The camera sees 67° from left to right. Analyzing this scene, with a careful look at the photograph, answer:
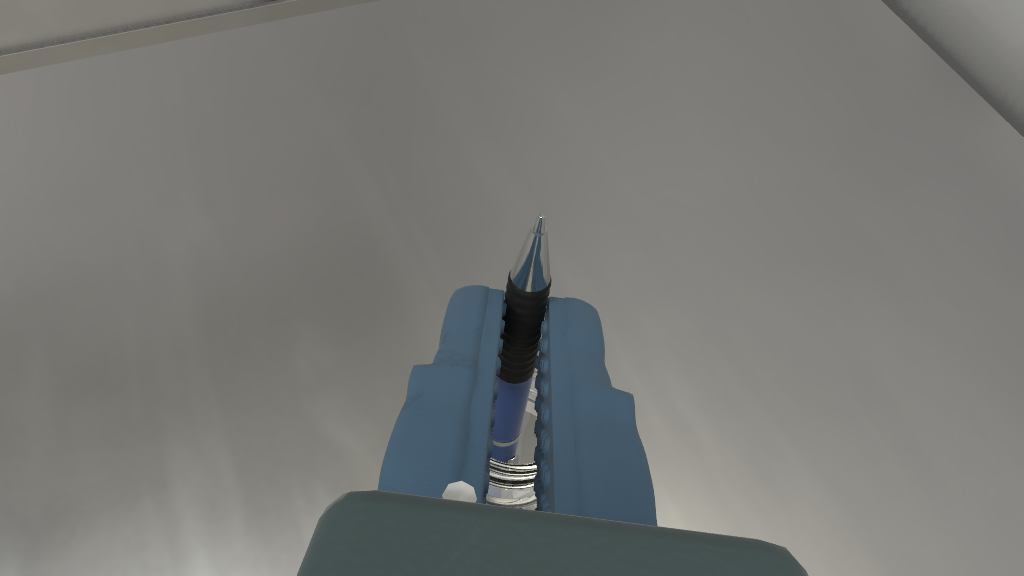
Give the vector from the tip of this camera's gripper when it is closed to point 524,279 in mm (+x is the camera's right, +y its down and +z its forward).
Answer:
(0, -10, -16)

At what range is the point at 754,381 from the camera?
31.7cm

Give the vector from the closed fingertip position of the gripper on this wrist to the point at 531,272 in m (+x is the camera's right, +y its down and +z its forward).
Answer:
(0.002, -0.012, -0.017)

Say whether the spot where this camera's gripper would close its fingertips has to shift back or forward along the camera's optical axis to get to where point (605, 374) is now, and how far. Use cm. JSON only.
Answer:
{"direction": "back", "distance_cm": 3.2}

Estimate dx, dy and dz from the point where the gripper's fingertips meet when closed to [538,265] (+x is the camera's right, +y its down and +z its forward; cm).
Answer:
(0.3, -1.3, -1.8)

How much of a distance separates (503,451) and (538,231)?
0.08 metres

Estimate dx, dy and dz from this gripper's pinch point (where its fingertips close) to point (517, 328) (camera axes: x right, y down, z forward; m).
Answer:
(-0.001, 0.000, -0.004)

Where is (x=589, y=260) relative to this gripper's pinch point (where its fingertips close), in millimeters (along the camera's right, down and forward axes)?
(32, -21, 175)

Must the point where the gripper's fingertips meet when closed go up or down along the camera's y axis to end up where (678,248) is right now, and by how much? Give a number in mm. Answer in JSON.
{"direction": "up", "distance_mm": 26}

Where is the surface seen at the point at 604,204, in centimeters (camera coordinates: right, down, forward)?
(4.3, -3.9, 36.2)

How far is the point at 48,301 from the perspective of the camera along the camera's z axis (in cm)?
30.8

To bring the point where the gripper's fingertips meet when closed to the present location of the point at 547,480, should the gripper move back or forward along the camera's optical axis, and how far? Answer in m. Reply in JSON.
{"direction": "back", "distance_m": 0.058}

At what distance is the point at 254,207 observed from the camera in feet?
1.12

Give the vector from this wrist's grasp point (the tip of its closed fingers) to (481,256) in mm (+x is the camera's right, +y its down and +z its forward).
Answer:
(-15, -22, 170)

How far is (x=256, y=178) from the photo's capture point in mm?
351

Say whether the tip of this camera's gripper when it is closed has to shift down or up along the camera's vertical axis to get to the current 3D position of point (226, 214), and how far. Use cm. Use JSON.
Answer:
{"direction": "up", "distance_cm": 4.1}

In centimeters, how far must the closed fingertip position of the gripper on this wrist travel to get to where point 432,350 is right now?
14.8

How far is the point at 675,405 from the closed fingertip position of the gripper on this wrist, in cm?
15.8
